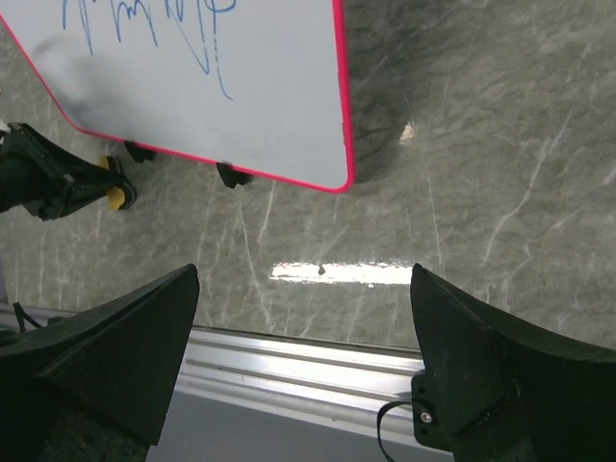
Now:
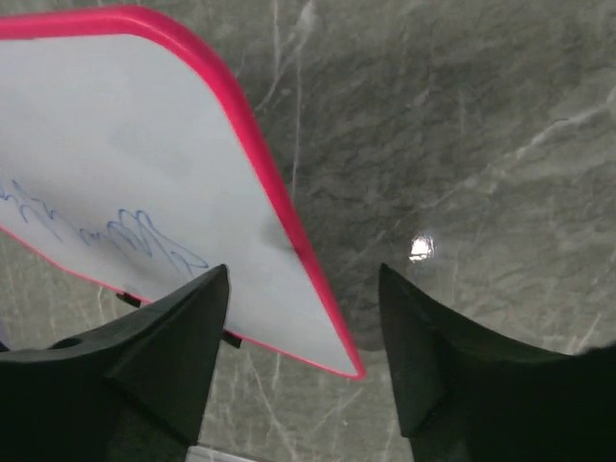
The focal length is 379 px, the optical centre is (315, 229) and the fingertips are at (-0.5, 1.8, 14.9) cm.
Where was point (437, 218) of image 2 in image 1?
[435, 37]
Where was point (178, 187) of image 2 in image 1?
out of view
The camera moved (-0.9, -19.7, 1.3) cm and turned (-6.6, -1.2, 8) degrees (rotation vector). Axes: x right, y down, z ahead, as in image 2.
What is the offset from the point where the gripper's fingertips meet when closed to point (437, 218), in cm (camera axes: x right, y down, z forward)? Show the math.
Same point in image 1: (435, 37)
Lens distortion: small
Without the rotation = (435, 37) rotated by (6.6, 1.2, -8) degrees = (419, -40)
Parallax in y = -40 - 218 = -258 px
Pixels from centre = -40 - 229 = -269 px
Depth = (focal length · move down - pixels from centre · move ahead) / parallax = (379 · (-19.7) - (-269) · 1.3) / (-258) = (-7466.3 - (-349.7)) / (-258) = -7116.6 / (-258) = 27.6 cm
Right of the camera = (x - centre x) · depth / focal length = (437 - 315) · 27.6 / 379 = 8.9 cm
Down from the camera = (y - centre y) · depth / focal length = (218 - 229) · 27.6 / 379 = -0.8 cm
From the fingertips = (right, down, depth) - fingertips = (8.9, -0.8, 27.6) - (-0.5, 1.8, 14.9) = (9.4, -2.6, 12.7) cm
If I closed now, would that point be between the fingertips? no
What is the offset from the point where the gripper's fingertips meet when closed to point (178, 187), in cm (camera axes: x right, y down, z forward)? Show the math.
Same point in image 1: out of view, so can't triangulate
Depth by eye ≈ 15.9 cm
Right of the camera = (x - centre x) · depth / focal length = (178 - 315) · 15.9 / 379 = -5.7 cm
Down from the camera = (y - centre y) · depth / focal length = (187 - 229) · 15.9 / 379 = -1.8 cm
From the fingertips = (right, down, depth) - fingertips = (-5.7, -1.8, 15.9) - (-0.5, 1.8, 14.9) = (-5.2, -3.6, 1.0) cm
If I closed now, would that point be between the fingertips? no
